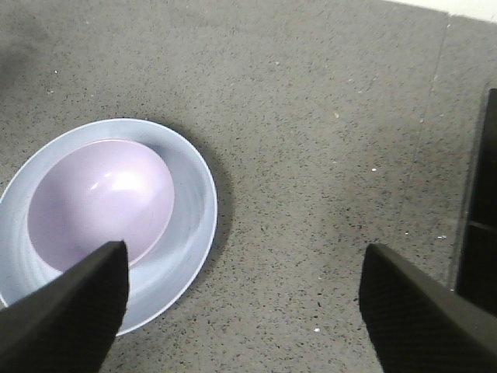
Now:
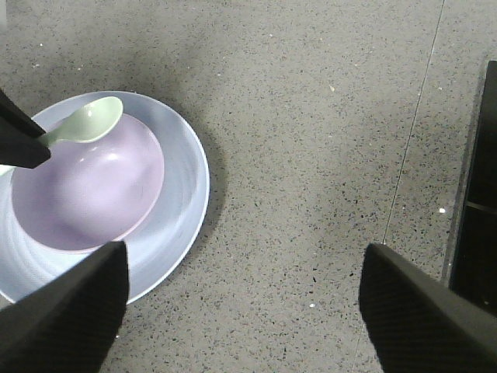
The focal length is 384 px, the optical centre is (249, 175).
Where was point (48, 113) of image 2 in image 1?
[62, 139]
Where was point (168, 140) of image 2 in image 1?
[178, 165]
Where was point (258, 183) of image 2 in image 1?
[265, 208]
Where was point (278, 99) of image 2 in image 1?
[284, 125]
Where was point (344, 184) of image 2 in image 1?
[348, 209]
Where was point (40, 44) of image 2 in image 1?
[55, 71]
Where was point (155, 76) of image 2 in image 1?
[165, 102]
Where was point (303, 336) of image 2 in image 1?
[307, 361]
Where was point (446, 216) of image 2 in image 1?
[448, 242]
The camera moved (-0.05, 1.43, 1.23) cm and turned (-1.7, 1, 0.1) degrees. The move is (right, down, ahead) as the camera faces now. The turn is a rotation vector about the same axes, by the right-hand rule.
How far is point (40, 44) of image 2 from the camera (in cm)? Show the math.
In image 1: (55, 71)
Lens distortion: small
Corrected for the turn = (55, 71) rotated by (1.7, -1, -0.1) degrees = (45, 58)
Parallax in y = 58 − 44 = 14 px
Pixels from centre = 58 − 175 = -117 px
Depth = (focal length × move down − pixels from centre × move ahead) ÷ parallax = (384 × 1.43 − (-117) × 1.23) ÷ 14 = (549.12 − (-143.91)) ÷ 14 = 693.03 ÷ 14 = 49.5 cm
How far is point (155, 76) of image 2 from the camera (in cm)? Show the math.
In image 1: (165, 102)
Lens distortion: small
Corrected for the turn = (165, 102) rotated by (1.7, -1, -0.1) degrees = (157, 90)
Parallax in y = 90 − 76 = 14 px
Pixels from centre = 90 − 175 = -85 px
Depth = (focal length × move down − pixels from centre × move ahead) ÷ parallax = (384 × 1.43 − (-85) × 1.23) ÷ 14 = (549.12 − (-104.55)) ÷ 14 = 653.67 ÷ 14 = 46.7 cm
